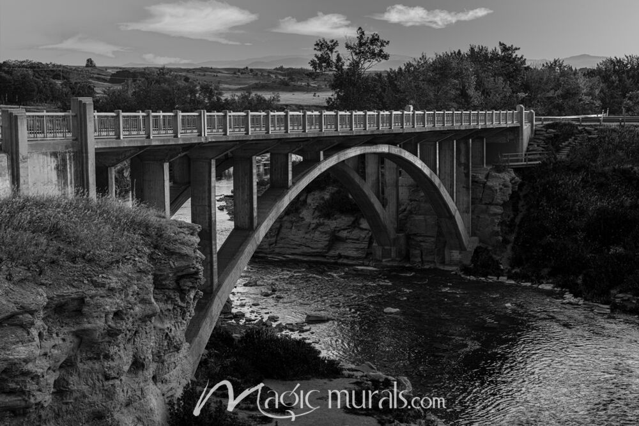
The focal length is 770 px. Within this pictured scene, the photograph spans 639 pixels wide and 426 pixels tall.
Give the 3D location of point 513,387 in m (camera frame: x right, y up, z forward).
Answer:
(6.68, -6.03, 26.50)

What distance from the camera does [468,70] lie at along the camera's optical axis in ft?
241

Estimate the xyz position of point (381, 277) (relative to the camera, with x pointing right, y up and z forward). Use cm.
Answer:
(354, -371, 4419)

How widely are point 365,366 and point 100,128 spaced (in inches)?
515

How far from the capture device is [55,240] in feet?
47.9

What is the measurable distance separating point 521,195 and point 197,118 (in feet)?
104

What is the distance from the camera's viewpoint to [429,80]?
236ft

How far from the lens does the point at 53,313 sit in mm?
13633

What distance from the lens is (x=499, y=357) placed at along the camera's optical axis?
29812mm

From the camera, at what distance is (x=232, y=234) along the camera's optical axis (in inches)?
1021

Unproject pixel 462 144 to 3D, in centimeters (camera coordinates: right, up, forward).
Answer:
(896, 431, 4806)

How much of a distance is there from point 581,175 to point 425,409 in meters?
29.4

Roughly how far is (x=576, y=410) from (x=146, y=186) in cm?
1485

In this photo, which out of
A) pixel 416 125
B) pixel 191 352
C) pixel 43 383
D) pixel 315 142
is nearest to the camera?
pixel 43 383

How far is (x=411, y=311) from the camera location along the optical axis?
1437 inches

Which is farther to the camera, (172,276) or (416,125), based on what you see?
(416,125)

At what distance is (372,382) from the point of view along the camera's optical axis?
2447cm

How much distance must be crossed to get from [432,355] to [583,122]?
38.4 metres

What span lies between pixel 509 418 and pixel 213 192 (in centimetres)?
1148

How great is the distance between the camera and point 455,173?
4703 centimetres

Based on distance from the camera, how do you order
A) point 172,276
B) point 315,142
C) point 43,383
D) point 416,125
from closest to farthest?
point 43,383, point 172,276, point 315,142, point 416,125

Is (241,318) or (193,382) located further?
(241,318)

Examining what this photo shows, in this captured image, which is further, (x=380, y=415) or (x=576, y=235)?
(x=576, y=235)
